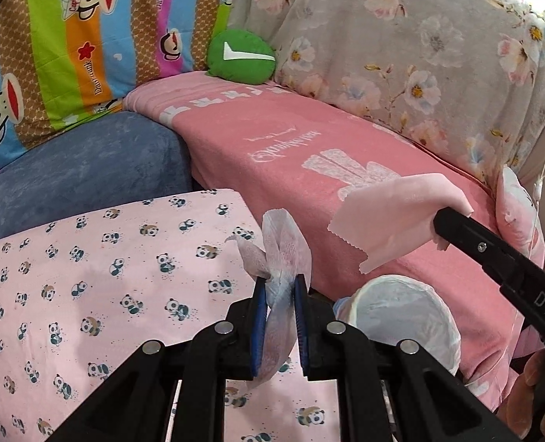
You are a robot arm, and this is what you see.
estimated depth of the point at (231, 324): 80 millimeters
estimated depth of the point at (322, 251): 505 millimeters
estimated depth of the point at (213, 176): 641 millimeters
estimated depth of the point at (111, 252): 331 millimeters
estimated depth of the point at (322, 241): 494 millimeters
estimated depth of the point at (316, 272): 538 millimeters
